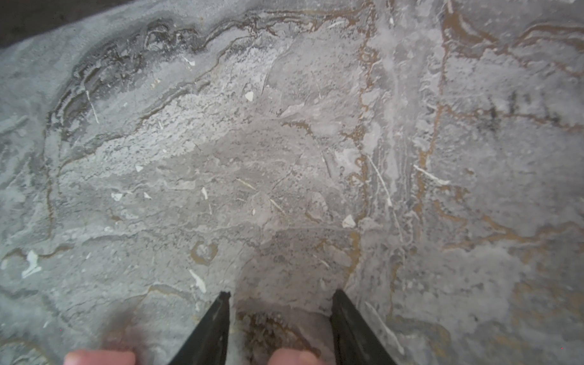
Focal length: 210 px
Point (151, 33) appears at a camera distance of 15 centimeters.
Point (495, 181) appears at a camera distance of 11 centimeters.
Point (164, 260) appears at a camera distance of 11 centimeters.
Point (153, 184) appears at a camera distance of 12 centimeters.
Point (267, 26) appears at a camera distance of 14 centimeters.
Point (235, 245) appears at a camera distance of 11 centimeters.
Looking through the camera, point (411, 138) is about 11 centimeters away.
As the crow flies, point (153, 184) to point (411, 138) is 15 centimeters.
